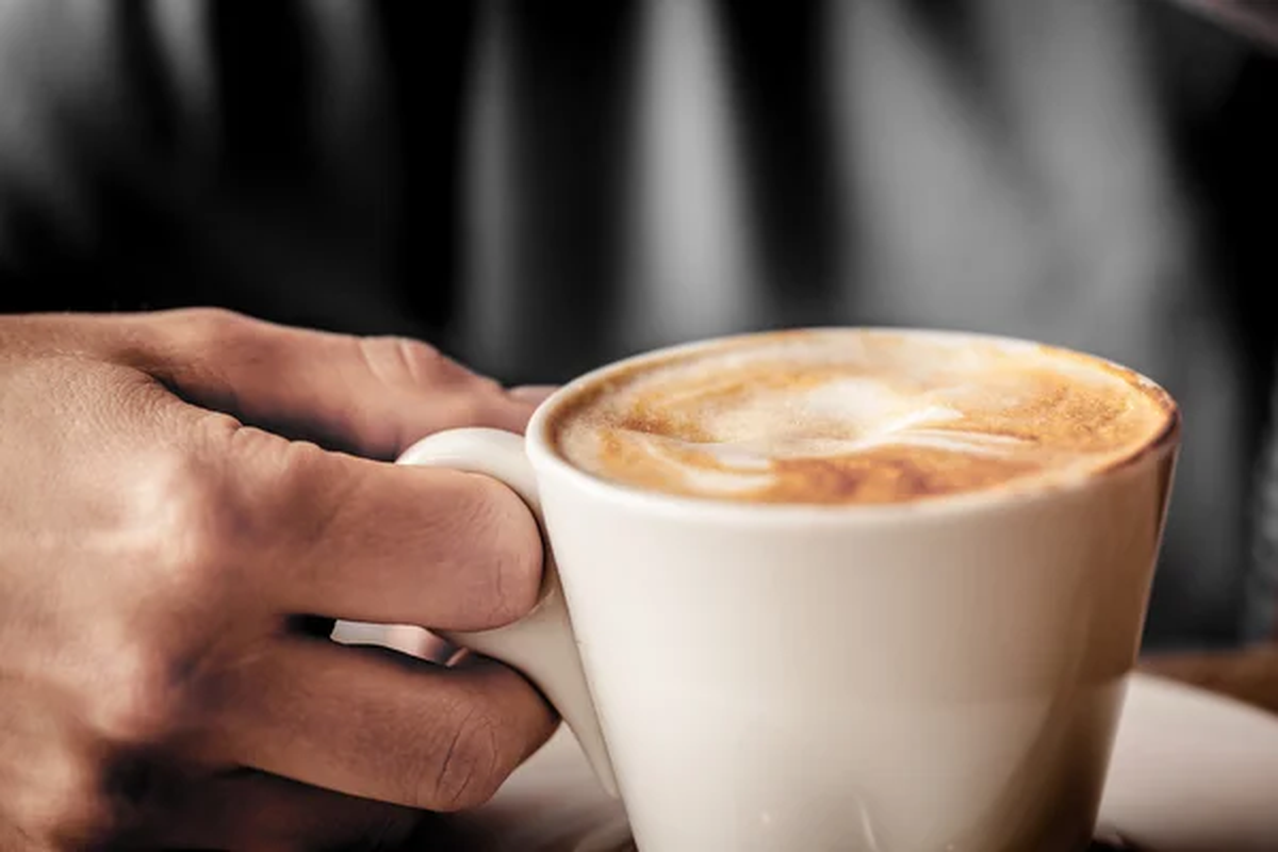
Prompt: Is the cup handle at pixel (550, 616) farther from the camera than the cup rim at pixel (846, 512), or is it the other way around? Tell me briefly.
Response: It's the cup handle.

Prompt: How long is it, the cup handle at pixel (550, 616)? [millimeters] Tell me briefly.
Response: About 59 mm.

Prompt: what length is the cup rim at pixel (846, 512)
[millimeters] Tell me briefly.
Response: It's about 83 mm long.

